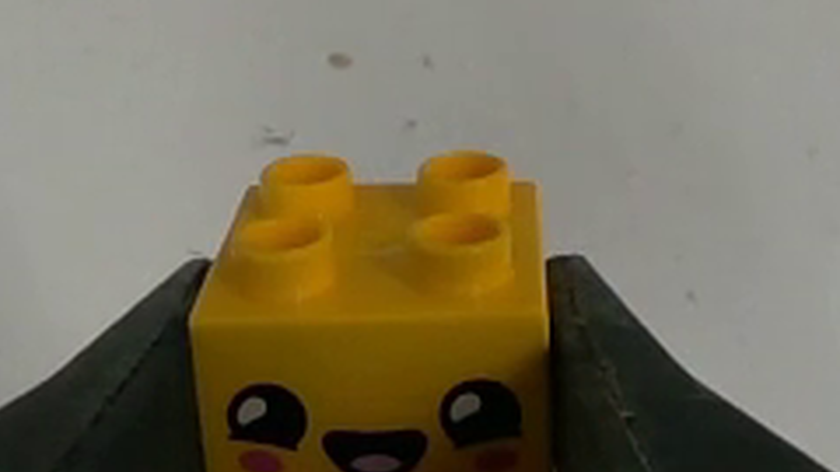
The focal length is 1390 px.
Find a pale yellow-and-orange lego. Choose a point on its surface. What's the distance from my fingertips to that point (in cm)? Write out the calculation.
Where the fingertips would meet: pixel (388, 290), depth: about 14.9 cm
Pale yellow-and-orange lego: pixel (372, 312), depth: about 12.2 cm
Ahead = object depth - fingertip depth = 12.2 - 14.9 = -2.7 cm
Right of the fingertips: about 0.0 cm
Down from the fingertips: about -0.1 cm
Total distance = sqrt(ahead^2 + right^2 + down^2) = sqrt((-2.7)^2 + 0.0^2 + (-0.1)^2) = 2.7 cm
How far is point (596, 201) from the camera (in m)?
0.35
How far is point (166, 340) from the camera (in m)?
0.12
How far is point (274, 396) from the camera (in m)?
0.12
